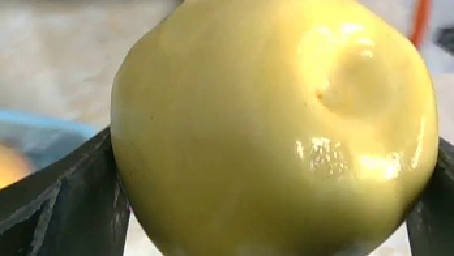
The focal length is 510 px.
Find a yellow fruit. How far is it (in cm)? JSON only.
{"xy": [274, 133], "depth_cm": 9.4}
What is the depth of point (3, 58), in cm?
39.3
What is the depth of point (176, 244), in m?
0.106
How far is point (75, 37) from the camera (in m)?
0.431
